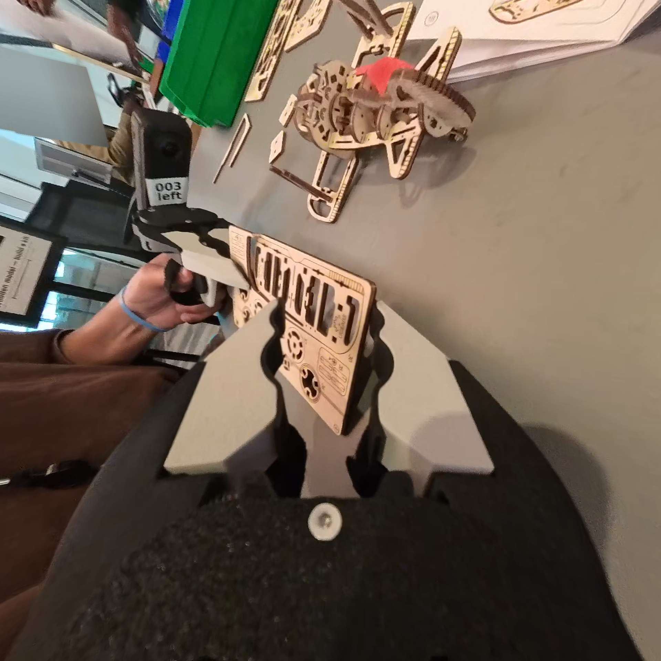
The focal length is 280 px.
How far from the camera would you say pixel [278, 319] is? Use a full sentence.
Pixel [278, 319] appears at a camera distance of 122 mm.
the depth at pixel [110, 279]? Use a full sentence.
The image puts pixel [110, 279] at a depth of 3928 mm.
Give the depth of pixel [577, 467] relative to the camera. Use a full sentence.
In this image, the depth of pixel [577, 467] is roughly 87 mm.
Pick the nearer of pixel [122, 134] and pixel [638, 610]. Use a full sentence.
Of pixel [638, 610] and pixel [122, 134], the one nearer the lens is pixel [638, 610].
